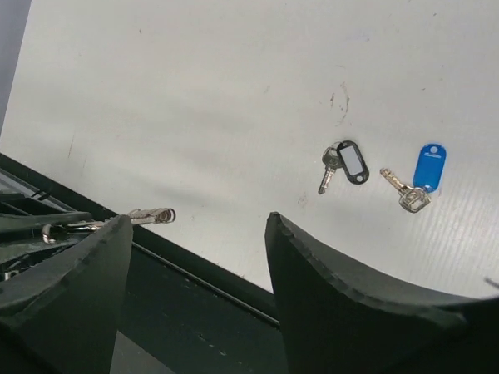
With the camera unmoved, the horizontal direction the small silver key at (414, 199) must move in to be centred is left.
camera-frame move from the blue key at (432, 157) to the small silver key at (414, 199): 1.4 cm to the left, 4.0 cm down and 0.5 cm forward
